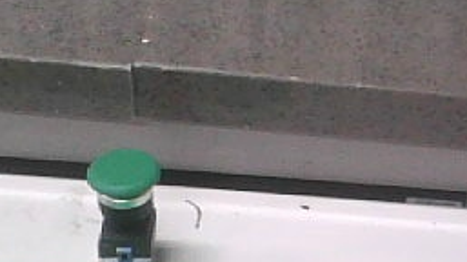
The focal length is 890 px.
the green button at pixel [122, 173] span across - 3.7 cm
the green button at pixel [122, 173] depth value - 48.5 cm
